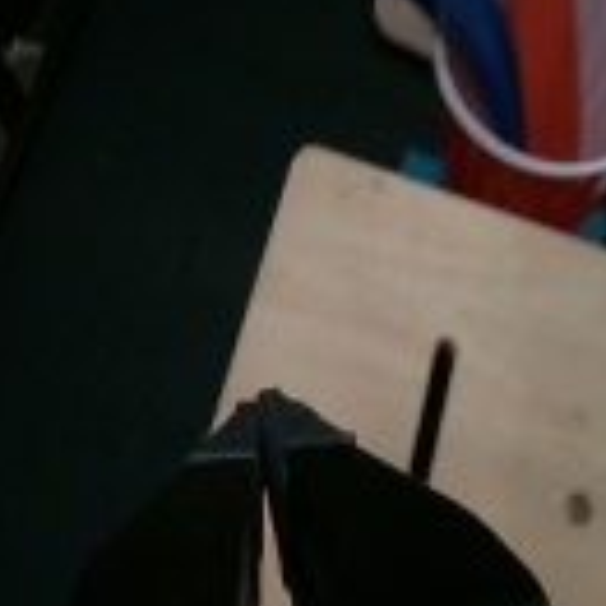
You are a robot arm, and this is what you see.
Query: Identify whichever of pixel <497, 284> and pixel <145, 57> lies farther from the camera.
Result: pixel <145, 57>
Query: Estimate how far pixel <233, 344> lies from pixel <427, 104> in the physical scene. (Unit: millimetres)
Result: 164 millimetres
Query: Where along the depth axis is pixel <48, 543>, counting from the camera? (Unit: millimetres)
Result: 372 millimetres
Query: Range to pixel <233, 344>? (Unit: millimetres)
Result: 405 millimetres
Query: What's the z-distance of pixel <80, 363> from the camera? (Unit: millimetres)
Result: 403 millimetres
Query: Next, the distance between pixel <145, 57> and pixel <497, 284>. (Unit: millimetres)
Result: 282 millimetres
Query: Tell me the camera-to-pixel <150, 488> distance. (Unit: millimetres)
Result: 380 millimetres
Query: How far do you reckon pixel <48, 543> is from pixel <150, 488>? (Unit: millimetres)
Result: 58 millimetres
